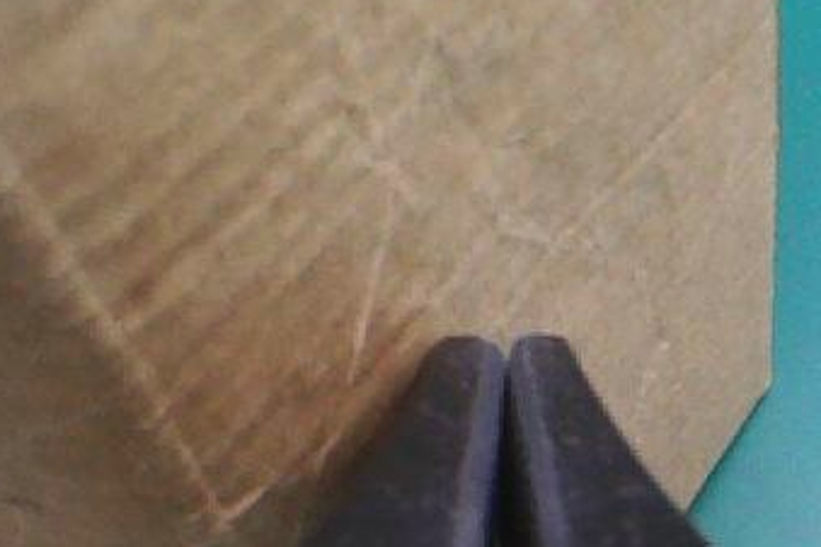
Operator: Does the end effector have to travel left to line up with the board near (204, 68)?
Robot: yes
